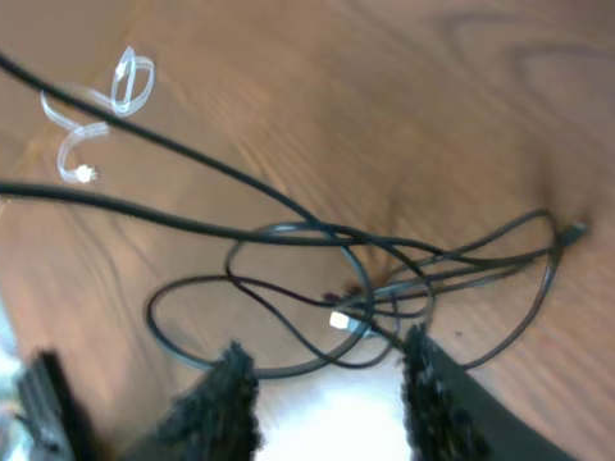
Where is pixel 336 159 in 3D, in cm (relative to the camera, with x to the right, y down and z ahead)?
(3.1, -7.6, 44.5)

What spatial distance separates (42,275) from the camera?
657mm

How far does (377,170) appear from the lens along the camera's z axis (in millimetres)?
417

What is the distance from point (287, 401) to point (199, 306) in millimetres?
155

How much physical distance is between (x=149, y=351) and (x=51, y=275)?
25.6 centimetres

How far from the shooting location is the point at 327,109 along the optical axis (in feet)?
1.533

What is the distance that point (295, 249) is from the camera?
17.34 inches

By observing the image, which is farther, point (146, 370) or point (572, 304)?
point (146, 370)

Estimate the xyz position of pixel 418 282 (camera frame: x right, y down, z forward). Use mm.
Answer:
(98, 46, 367)

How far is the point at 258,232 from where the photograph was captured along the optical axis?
0.469 metres

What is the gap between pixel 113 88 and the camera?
697 mm

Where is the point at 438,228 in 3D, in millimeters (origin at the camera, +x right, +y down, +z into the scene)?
(118, -2, 372)

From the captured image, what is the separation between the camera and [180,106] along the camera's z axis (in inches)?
23.50

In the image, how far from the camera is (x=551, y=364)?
12.00 inches

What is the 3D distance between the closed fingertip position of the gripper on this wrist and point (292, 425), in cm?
33.4

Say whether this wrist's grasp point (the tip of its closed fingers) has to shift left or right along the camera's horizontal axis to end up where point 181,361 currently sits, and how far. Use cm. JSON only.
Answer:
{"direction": "left", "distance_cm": 14.6}

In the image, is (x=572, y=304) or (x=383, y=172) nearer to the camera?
(x=572, y=304)

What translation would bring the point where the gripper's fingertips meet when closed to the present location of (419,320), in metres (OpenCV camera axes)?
(0.095, 0.044, 0.264)

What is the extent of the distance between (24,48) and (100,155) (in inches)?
8.14

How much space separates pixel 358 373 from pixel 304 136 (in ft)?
0.854

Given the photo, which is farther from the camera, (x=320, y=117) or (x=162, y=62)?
(x=162, y=62)

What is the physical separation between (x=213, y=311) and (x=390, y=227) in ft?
0.730

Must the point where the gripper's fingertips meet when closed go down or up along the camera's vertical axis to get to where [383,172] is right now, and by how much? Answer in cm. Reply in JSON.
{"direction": "up", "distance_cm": 9.2}

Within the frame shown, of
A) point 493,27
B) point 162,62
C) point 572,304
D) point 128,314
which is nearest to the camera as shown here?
point 572,304

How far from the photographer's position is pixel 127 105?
2.171ft

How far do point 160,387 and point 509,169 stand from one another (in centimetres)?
43.5

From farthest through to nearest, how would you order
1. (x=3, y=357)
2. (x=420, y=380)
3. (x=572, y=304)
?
(x=3, y=357)
(x=572, y=304)
(x=420, y=380)
